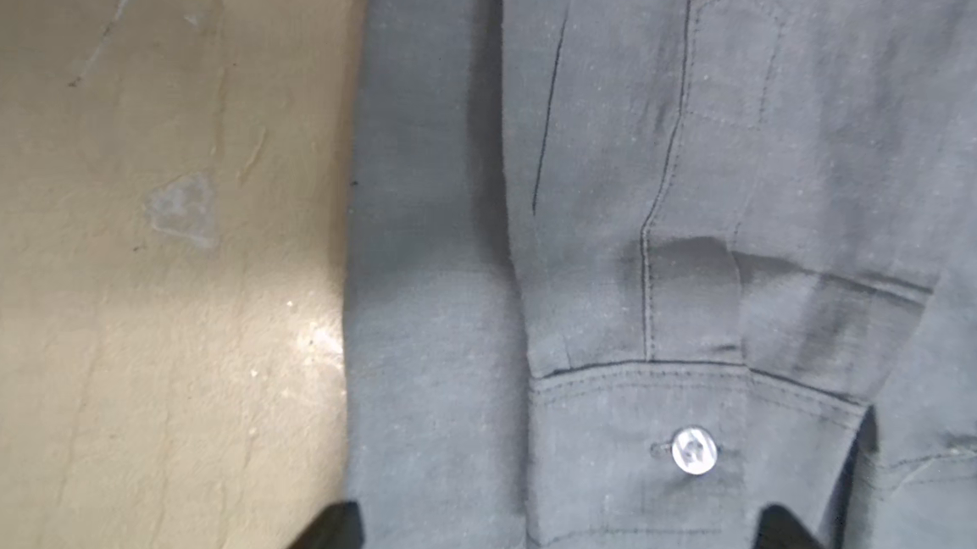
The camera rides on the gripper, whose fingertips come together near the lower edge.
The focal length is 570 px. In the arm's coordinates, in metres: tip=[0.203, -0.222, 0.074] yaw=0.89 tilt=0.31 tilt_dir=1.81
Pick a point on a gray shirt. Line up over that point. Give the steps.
Gray shirt: at (838, 12)
Spot straight below the gripper: (504, 360)
Gap right in the picture ≈ 0.088 m
Gap up in the picture ≈ 0.085 m
Picture right, in the arm's axes = (cos(yaw), sin(yaw)) = (cos(0.89), sin(0.89)) = (0.629, 0.777)
Picture up, in the arm's axes = (-sin(yaw), cos(yaw)) = (-0.777, 0.629)
Move = gap right × picture right + gap up × picture up = 0.088 × (0.629, 0.777) + 0.085 × (-0.777, 0.629) = (-0.011, 0.122) m
New position = tip + move = (0.203, -0.222) + (-0.011, 0.122) = (0.192, -0.100) m
Length of the move = √((-0.011)² + 0.122²) = 0.122 m
Lined up before moving (within 0.02 m)? 0.122 ≥ 0.02, so no
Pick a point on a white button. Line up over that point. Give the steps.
White button: at (691, 443)
Spot straight below the gripper: (504, 360)
Gap right in the picture ≈ 0.048 m
Gap up in the picture ≈ -0.020 m
Picture right, in the arm's axes = (cos(yaw), sin(yaw)) = (cos(0.89), sin(0.89)) = (0.629, 0.777)
Picture up, in the arm's axes = (-sin(yaw), cos(yaw)) = (-0.777, 0.629)
Move = gap right × picture right + gap up × picture up = 0.048 × (0.629, 0.777) + (-0.020) × (-0.777, 0.629) = (0.046, 0.025) m
New position = tip + move = (0.203, -0.222) + (0.046, 0.025) = (0.249, -0.197) m
Length of the move = √(0.046² + 0.025²) = 0.052 m
Lined up before moving (within 0.02 m)? 0.052 ≥ 0.02, so no
